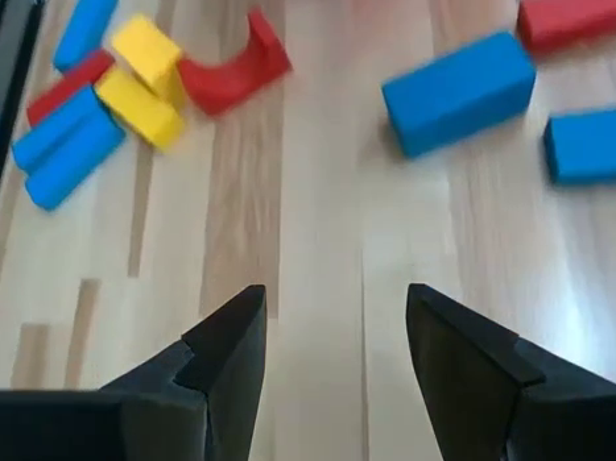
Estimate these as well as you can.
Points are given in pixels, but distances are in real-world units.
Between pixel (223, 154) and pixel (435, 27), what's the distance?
around 5.5 inches

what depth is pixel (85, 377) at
around 9.3 inches

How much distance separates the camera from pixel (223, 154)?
around 10.1 inches

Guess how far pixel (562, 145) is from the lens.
around 7.2 inches

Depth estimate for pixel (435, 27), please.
around 9.4 inches

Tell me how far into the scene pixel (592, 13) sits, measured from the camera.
around 7.8 inches

